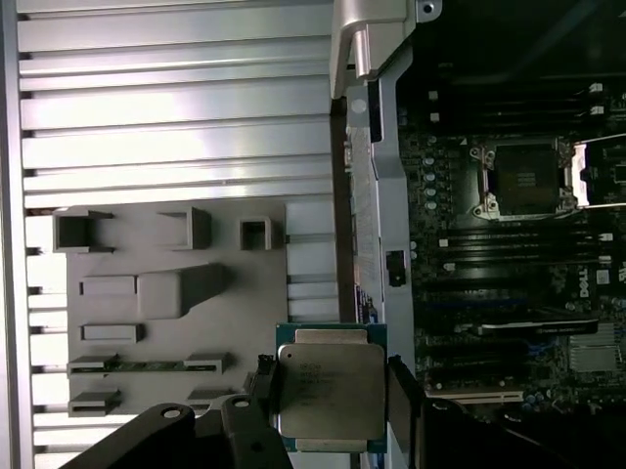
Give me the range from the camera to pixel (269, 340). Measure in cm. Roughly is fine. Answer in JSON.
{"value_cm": 38}
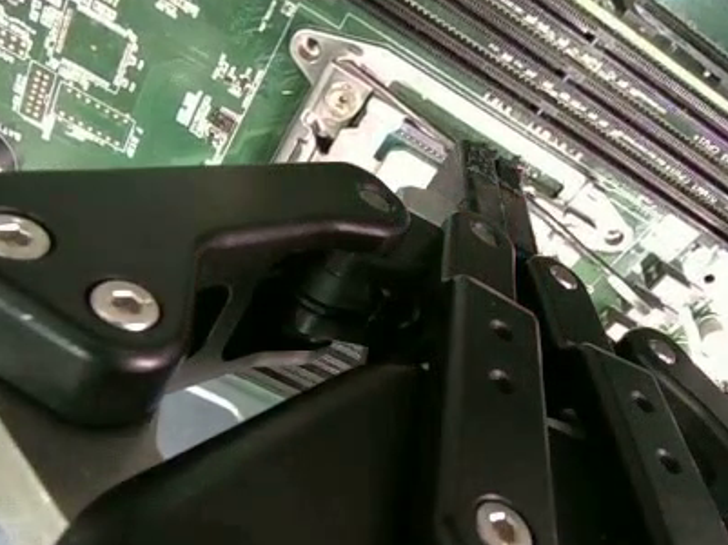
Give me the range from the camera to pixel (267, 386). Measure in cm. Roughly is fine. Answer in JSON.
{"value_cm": 25}
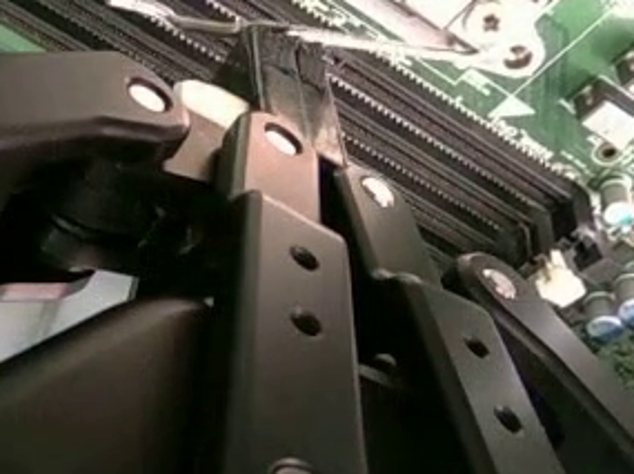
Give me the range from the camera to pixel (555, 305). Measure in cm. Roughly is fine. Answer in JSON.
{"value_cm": 21}
